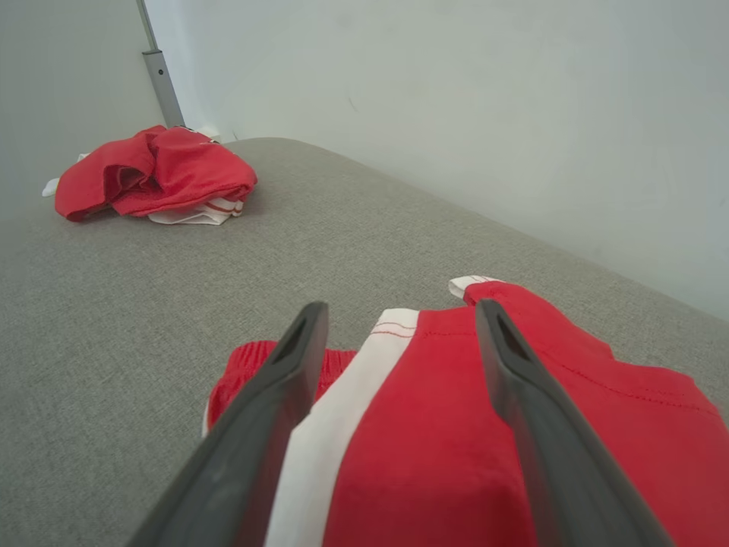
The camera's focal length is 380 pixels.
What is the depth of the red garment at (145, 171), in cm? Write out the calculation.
True span ≈ 15.6 cm
Edge pixels: (59, 183), (241, 158)
Apparent span = √((241 - 59)² + (183 - 158)²) = 184 px
Depth = focal length · true span / apparent span = 380 · 15.6 / 184 = 32.2 cm
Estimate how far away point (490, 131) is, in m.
0.477
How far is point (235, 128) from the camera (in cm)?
88.1
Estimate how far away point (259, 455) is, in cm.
6.5
